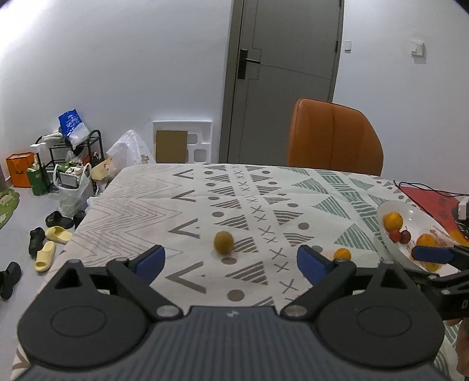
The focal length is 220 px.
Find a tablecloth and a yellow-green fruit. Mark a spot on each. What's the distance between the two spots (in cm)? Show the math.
Tablecloth: at (205, 199), depth ≈ 36.3 cm
Yellow-green fruit: at (223, 242), depth ≈ 25.7 cm
Gap across the image ≈ 6.0 cm
Depth gap = 36.3 − 25.7 = 10.6 cm
Distance = √(gap across the image² + depth gap²) = √(6.0² + 10.6²) = 12.2 cm
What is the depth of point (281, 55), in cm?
134.6
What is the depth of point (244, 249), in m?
0.272
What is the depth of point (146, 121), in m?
1.514
